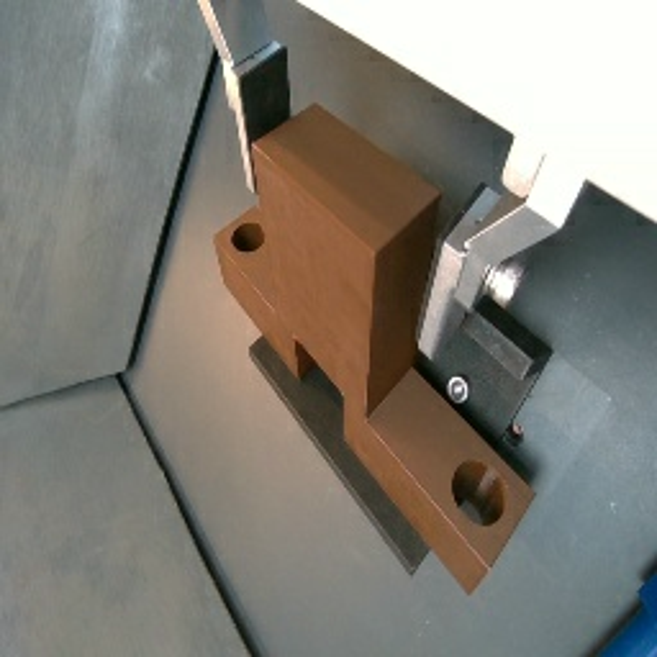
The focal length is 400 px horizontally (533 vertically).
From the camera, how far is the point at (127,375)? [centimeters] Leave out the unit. 37.9
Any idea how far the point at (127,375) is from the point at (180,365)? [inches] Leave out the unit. 3.5
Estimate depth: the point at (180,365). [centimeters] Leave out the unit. 32.6
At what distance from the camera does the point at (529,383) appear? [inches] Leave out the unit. 6.6
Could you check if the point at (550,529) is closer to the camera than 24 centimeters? Yes.
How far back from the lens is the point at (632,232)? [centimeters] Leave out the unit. 15.1
